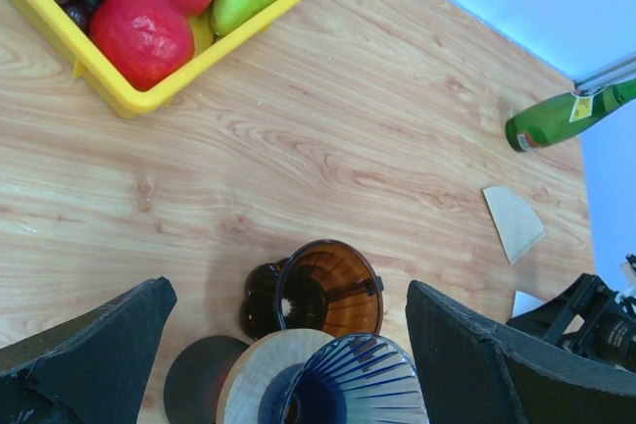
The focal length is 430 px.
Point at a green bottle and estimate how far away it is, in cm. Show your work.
Position in the image: (562, 117)
Opposite edges: (576, 90), (590, 126)
Apparent size = sqrt((590 - 576)^2 + (126 - 90)^2) = 39 px
Actual size ≈ 5.6 cm
Distance from the camera = focal length * actual size / apparent size = 430 * 5.6 / 39 = 61.7 cm
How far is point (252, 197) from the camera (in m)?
0.417
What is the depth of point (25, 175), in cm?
31.9
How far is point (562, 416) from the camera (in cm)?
6.5
